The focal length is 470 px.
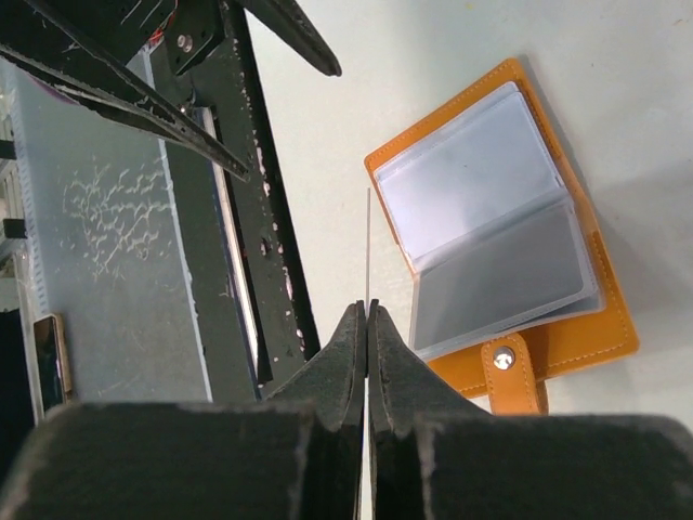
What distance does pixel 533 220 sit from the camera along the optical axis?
0.220 meters

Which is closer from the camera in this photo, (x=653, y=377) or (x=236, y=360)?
(x=653, y=377)

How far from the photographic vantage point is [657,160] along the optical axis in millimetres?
194

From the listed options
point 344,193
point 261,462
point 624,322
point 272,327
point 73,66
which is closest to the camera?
point 261,462

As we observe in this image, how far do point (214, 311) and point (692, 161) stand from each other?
1.117 feet

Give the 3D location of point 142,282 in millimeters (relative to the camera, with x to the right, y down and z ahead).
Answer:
(-203, 22, 475)

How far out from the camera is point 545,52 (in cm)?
22.3

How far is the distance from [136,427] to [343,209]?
28.0cm

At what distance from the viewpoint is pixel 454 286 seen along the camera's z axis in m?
0.232

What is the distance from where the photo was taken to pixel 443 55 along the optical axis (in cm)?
25.9

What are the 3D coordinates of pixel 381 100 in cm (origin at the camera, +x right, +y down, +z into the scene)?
(2.2, -9.9, 28.8)

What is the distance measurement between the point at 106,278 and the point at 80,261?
71 millimetres

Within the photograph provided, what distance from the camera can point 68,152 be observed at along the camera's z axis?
585 millimetres

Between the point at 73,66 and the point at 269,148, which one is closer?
the point at 73,66

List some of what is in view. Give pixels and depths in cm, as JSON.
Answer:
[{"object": "snap", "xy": [502, 363], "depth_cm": 19.5}]

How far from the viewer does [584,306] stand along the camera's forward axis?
174mm

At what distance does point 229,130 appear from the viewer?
1.260 feet

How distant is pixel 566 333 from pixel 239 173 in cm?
14.6
